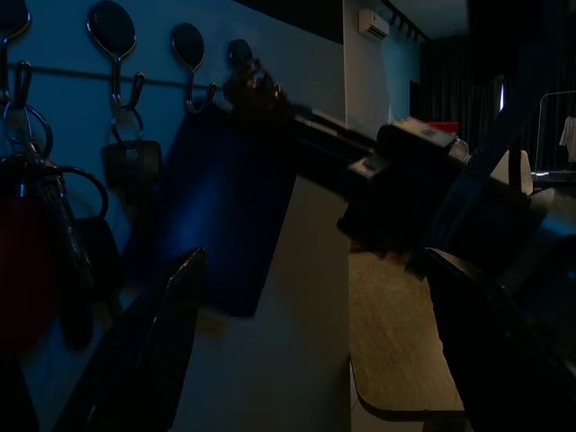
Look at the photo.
The actual distance between point <412, 386> and point <190, 268> is close to 34.1 cm.
The actual distance between point <454, 379> and point <113, 73> is close to 15.1 cm.
The actual distance between point <120, 116> and point <181, 47> is close to 5.1 cm.
